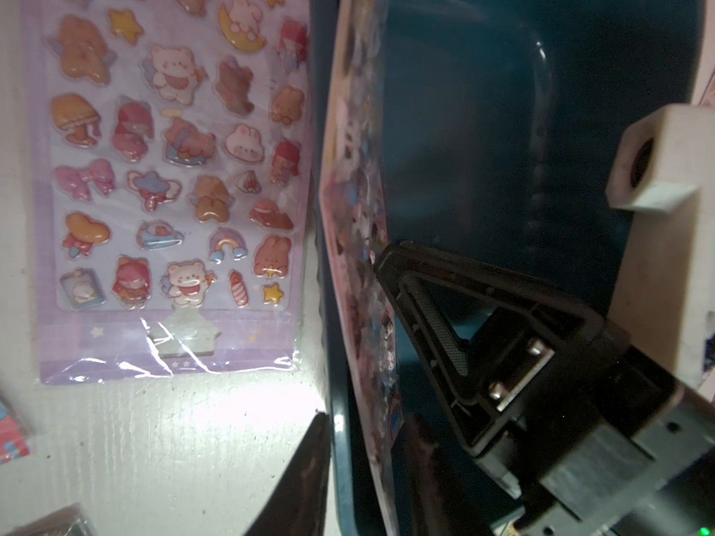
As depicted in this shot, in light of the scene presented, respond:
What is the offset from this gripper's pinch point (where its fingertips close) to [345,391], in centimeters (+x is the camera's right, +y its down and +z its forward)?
(-0.7, -1.0, 0.6)

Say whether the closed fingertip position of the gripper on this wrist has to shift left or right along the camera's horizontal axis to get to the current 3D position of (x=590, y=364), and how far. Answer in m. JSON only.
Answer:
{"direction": "right", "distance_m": 0.070}

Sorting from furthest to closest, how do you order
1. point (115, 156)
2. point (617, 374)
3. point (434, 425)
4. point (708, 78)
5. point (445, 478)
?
point (708, 78) > point (434, 425) > point (115, 156) > point (617, 374) > point (445, 478)

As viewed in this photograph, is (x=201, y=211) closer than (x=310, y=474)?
No

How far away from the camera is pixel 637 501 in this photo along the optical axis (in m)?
0.084

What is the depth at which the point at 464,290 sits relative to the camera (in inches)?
4.65

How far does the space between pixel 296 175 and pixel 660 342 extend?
0.499 ft

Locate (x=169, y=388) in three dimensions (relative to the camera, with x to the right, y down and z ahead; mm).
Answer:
(-85, 51, 139)

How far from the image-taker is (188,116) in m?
0.117

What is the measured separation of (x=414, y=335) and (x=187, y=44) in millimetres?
134

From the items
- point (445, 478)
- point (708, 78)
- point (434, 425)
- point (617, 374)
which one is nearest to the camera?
point (445, 478)

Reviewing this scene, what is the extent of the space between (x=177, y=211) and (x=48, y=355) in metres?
0.071

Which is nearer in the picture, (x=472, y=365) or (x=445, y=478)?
(x=445, y=478)

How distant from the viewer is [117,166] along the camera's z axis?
11.3 cm

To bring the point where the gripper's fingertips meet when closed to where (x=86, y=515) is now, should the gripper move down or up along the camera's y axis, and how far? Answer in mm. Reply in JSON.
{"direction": "down", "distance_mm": 55}

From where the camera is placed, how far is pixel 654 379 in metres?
0.083

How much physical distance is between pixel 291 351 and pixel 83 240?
93 millimetres

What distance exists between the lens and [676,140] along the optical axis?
3.87 inches

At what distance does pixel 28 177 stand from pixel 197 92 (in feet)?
0.206

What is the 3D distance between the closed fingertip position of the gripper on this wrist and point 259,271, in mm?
80

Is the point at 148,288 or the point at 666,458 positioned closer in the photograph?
the point at 666,458

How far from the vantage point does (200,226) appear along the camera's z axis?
0.127 m

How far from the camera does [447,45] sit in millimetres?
147

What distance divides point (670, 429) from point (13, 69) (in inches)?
8.64

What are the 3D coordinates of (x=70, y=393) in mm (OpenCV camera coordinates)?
(-116, 48, 126)

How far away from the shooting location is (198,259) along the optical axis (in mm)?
130

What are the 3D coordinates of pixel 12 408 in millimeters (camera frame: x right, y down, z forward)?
(-133, 51, 120)
